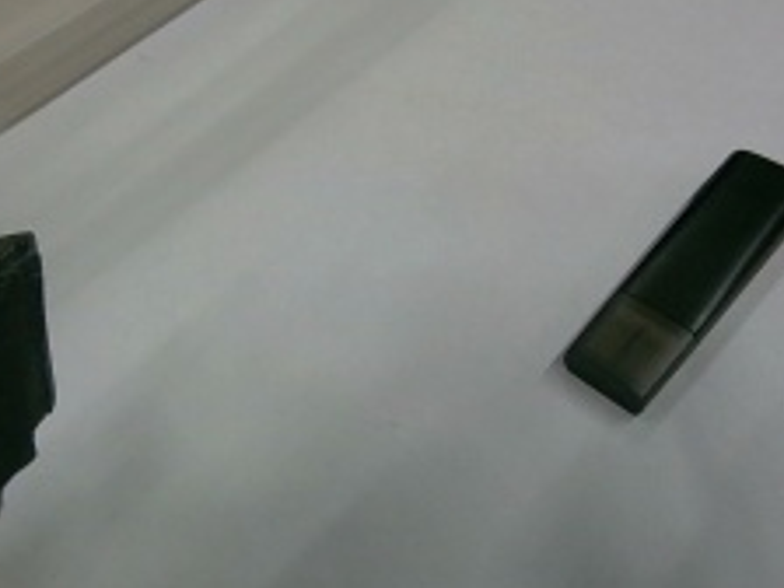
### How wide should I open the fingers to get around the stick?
roughly 17 millimetres

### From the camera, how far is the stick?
roughly 141 millimetres

